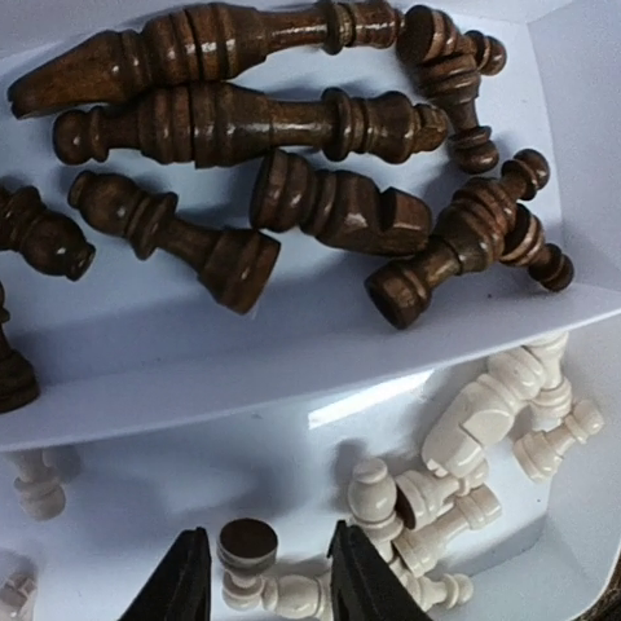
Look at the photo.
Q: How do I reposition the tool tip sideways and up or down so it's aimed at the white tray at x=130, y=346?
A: 3.1 cm to the left / 4.2 cm up.
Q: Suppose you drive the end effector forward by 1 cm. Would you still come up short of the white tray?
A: Yes.
